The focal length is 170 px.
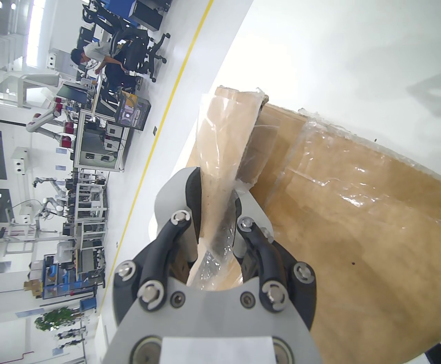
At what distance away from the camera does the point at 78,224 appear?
424.0cm

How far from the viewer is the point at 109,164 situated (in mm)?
3224

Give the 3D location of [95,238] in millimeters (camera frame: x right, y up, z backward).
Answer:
(-3301, -1540, -4425)

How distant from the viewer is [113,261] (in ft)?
11.523

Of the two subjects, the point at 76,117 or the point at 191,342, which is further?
the point at 76,117

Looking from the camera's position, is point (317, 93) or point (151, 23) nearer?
point (317, 93)

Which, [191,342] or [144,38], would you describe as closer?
[191,342]

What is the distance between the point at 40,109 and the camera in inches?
183.09

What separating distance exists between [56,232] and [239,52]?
6.532 meters

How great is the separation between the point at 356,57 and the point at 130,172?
339.4 cm

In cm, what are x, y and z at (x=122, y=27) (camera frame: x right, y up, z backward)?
(-127.6, 213.8, -208.9)

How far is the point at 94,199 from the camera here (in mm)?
4477

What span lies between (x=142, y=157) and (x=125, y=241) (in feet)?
5.189

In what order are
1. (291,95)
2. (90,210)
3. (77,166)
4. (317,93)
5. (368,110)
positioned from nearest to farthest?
(368,110)
(317,93)
(291,95)
(77,166)
(90,210)

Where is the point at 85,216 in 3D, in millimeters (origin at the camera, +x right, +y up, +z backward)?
(-3454, -885, -4254)

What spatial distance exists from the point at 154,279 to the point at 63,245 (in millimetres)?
6262

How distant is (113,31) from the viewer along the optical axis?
7.428 feet

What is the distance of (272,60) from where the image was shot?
32.2 centimetres

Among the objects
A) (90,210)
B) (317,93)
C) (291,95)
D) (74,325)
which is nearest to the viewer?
(317,93)

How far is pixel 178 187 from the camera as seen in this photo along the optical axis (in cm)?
11.4

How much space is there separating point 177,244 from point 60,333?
8446 millimetres

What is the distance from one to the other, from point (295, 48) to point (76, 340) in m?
8.879

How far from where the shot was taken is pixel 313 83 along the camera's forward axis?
263 mm
